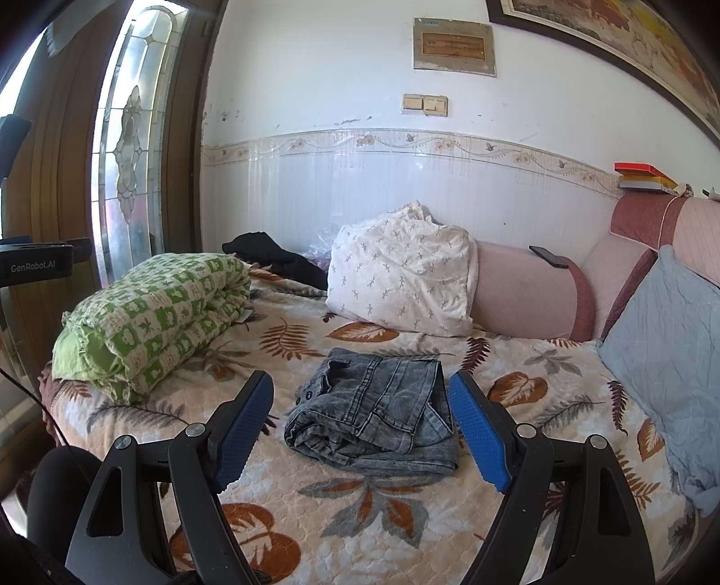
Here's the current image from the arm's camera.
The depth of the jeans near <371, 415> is 12.9 inches.
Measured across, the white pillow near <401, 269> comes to 15.7 inches.
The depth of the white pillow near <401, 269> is 26.3 inches.
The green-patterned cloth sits 12.5 inches from the camera.
